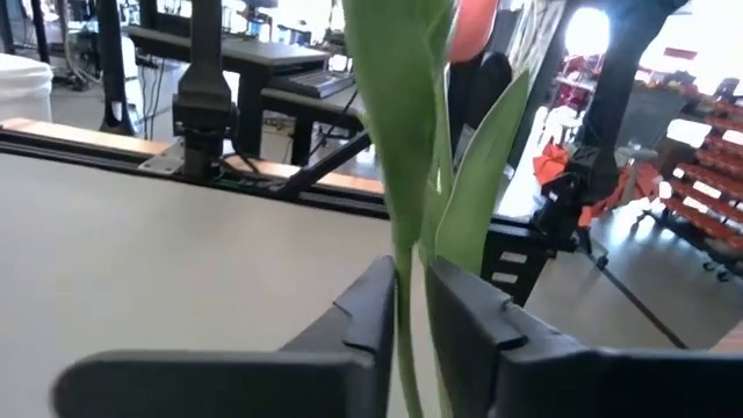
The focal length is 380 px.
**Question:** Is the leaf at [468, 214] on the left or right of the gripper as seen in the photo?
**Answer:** right

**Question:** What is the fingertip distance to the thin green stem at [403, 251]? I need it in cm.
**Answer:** 0.9 cm

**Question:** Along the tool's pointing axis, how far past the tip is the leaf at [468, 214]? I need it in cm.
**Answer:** 2.6 cm

